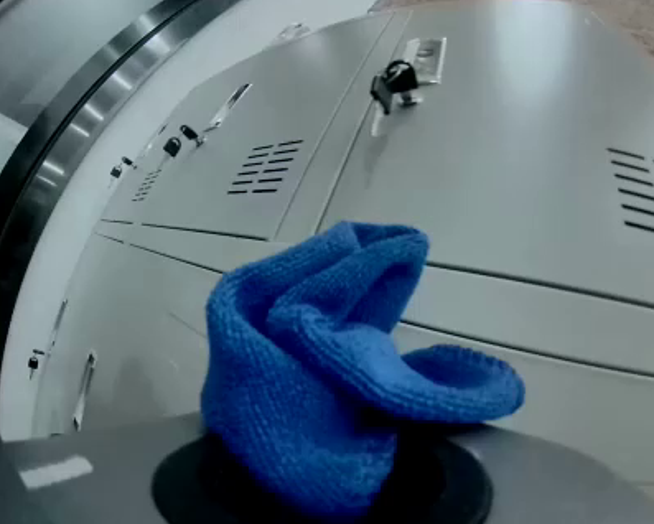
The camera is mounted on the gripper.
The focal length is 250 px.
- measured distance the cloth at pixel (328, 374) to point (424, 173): 134 mm
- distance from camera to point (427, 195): 138 mm
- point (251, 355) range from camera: 61 mm
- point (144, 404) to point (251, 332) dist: 190 mm
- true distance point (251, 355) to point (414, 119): 191 mm
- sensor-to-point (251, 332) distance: 65 mm
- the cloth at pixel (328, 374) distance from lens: 60 mm
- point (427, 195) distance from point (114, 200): 614 mm
